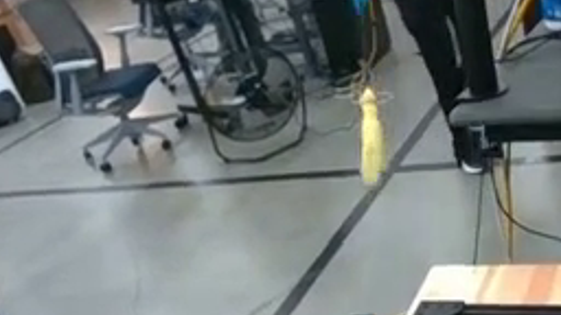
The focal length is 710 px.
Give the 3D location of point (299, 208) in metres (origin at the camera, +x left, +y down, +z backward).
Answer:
(-0.098, 0.245, -3.391)

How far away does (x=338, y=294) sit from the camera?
8.649ft

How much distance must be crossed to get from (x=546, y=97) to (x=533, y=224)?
65.23 inches

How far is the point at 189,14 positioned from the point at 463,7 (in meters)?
3.525

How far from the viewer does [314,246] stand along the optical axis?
303.2 cm

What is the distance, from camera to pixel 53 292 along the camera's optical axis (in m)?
3.431

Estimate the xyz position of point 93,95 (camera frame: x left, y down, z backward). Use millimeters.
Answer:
(1013, -336, -4344)

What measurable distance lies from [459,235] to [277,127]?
1.954 meters

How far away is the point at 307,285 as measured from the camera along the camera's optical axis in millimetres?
2759

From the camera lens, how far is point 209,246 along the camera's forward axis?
11.022 feet

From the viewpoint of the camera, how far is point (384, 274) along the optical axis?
8.642 ft

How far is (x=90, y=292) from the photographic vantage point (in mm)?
3311

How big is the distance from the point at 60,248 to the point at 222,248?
1033 mm

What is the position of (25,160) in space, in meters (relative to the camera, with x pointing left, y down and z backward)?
(1.745, 0.044, -5.500)

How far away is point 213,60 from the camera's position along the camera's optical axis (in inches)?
187.13

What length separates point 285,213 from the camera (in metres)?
3.387
